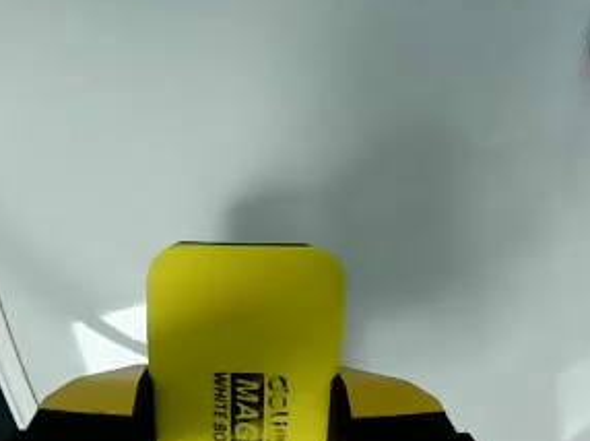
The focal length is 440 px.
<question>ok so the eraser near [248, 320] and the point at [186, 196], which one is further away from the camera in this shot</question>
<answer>Of the two, the eraser near [248, 320] and the point at [186, 196], the farther is the point at [186, 196].</answer>
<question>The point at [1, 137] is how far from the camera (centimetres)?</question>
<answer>From the lens, the point at [1, 137] is about 16.5 cm away.</answer>
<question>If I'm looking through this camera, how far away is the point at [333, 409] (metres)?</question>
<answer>Seen from the camera, the point at [333, 409] lies at a depth of 0.099 m.</answer>
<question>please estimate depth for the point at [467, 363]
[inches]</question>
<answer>Along the camera's viewing axis, the point at [467, 363] is 7.2 in out.</answer>
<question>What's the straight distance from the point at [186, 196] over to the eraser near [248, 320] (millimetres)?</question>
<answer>A string stretched from the point at [186, 196] to the eraser near [248, 320] would measure 90 mm.</answer>
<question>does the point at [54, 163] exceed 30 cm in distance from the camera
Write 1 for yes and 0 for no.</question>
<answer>0</answer>
